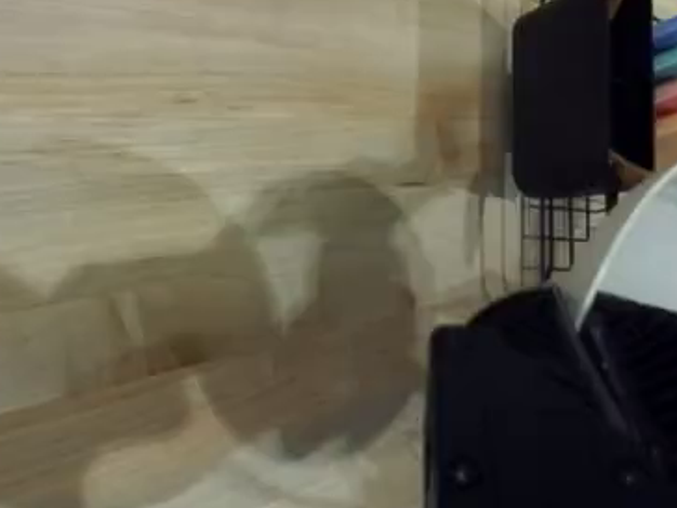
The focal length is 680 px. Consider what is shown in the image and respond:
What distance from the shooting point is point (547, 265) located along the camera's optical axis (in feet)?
1.94

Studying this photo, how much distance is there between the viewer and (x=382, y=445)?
1.562 ft

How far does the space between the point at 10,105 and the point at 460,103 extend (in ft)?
1.05

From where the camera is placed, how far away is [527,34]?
1.603ft

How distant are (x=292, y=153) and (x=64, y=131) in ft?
0.44

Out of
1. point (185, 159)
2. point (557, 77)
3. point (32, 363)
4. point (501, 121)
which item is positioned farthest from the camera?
point (501, 121)

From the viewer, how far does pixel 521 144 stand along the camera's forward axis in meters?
0.50

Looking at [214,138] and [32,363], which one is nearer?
[32,363]

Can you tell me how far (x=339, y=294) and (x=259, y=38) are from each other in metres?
0.17

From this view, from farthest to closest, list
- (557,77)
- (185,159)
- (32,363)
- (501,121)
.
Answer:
1. (501,121)
2. (557,77)
3. (185,159)
4. (32,363)

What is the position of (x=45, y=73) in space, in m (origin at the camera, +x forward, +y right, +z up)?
(0.346, -0.141, 0.088)

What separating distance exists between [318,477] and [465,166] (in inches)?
10.14

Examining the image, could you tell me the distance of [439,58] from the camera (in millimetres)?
516

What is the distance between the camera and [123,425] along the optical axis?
368 mm

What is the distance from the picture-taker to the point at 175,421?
0.39 meters

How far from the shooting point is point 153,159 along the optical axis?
0.38 m

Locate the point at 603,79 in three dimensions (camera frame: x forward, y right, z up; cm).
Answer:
(42.1, 17.1, 11.3)

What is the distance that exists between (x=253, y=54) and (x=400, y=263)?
175 millimetres

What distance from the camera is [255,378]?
1.362ft

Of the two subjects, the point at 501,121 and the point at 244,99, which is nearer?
the point at 244,99

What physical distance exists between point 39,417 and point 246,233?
0.14m

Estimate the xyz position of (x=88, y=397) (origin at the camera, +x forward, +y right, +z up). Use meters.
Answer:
(0.357, -0.124, -0.072)
